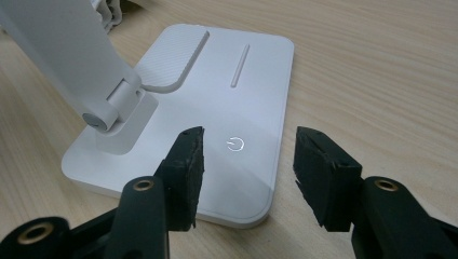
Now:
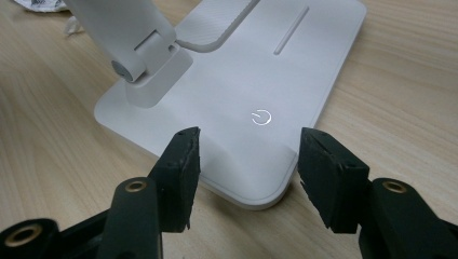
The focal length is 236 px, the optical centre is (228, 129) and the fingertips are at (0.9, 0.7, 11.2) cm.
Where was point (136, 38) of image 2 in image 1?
[107, 88]
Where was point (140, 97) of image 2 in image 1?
[115, 145]
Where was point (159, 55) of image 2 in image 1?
[129, 101]
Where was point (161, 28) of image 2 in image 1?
[128, 76]
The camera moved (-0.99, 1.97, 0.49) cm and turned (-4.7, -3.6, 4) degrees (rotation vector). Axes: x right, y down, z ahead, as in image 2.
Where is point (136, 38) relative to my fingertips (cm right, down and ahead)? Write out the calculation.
In image 1: (107, 88)
Lens distortion: small
Corrected for the turn = (107, 88) rotated by (4.7, 3.6, -4) degrees = (120, 77)
Shift in y = 77 - 38 = 39 px
Pixels from centre = 77 - 129 = -52 px
Depth = (focal length · move down - pixels from centre · move ahead) / shift = (236 · 1.97 - (-52) · 0.49) / 39 = (464.92 - (-25.48)) / 39 = 490.4 / 39 = 12.6 cm
Right of the camera = (x - centre x) · depth / focal length = (136 - 228) · 12.6 / 236 = -4.9 cm
Down from the camera = (y - centre y) · depth / focal length = (38 - 129) · 12.6 / 236 = -4.9 cm
From the fingertips = (right, down, depth) - fingertips = (-4.9, -4.9, 12.6) - (0.9, 0.7, 11.2) = (-5.8, -5.6, 1.4) cm
If I closed now, would that point be between the fingertips? no
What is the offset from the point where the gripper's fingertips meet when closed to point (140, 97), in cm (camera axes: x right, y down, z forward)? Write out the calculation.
In image 1: (115, 145)
Lens distortion: small
Corrected for the turn = (115, 145) rotated by (4.7, 3.6, -4) degrees = (134, 133)
Shift in y = 133 - 97 = 36 px
Pixels from centre = 133 - 129 = 4 px
Depth = (focal length · move down - pixels from centre · move ahead) / shift = (236 · 1.97 - 4 · 0.49) / 36 = (464.92 - 1.96) / 36 = 462.96 / 36 = 12.9 cm
Right of the camera = (x - centre x) · depth / focal length = (140 - 228) · 12.9 / 236 = -4.8 cm
Down from the camera = (y - centre y) · depth / focal length = (97 - 129) · 12.9 / 236 = -1.7 cm
From the fingertips = (right, down, depth) - fingertips = (-4.8, -1.7, 12.9) - (0.9, 0.7, 11.2) = (-5.7, -2.4, 1.7) cm
If I closed now, would that point be between the fingertips? no
